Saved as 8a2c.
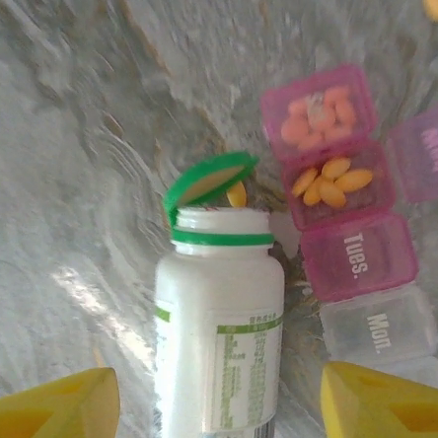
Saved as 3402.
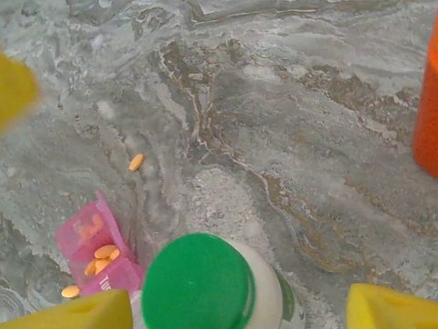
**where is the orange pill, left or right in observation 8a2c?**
right

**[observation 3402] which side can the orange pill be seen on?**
left

